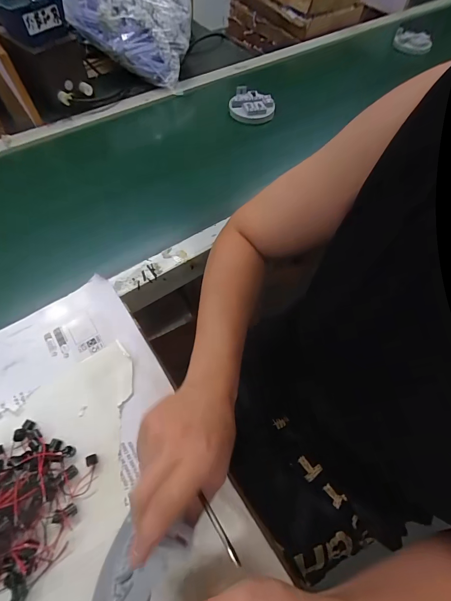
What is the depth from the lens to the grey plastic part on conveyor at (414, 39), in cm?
87.8
